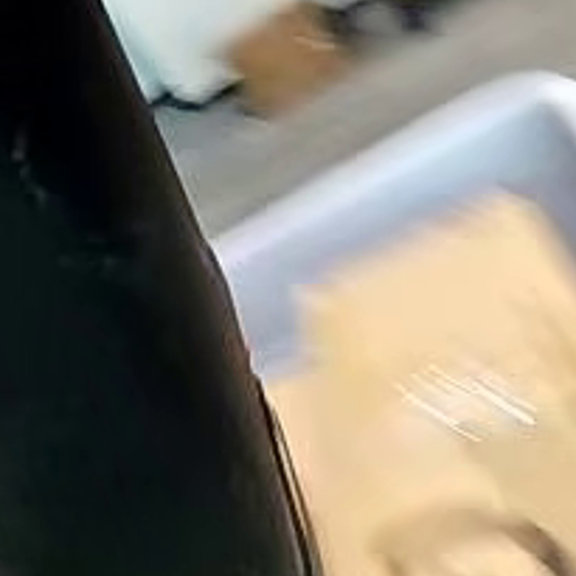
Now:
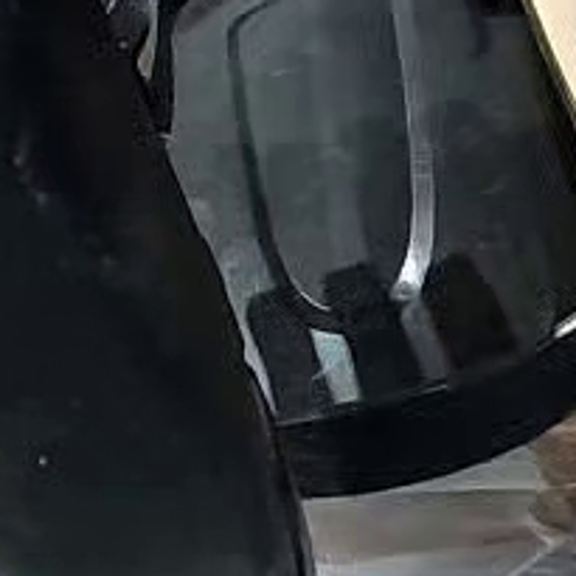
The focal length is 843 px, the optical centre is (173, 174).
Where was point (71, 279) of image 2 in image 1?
on the gripper
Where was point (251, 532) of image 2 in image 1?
on the gripper
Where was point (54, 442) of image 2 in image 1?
on the gripper
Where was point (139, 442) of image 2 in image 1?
on the gripper
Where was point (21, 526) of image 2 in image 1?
on the gripper
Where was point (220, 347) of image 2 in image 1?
on the gripper
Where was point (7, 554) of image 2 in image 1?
on the gripper
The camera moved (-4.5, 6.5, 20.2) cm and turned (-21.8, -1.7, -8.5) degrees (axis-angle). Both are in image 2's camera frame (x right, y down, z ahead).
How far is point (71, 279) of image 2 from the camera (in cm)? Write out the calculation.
Match in image 1: it moves with the camera, so can't triangulate
Depth ≈ 6.5 cm
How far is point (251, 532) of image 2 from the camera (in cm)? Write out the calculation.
Match in image 1: it moves with the camera, so can't triangulate
Depth ≈ 8.6 cm
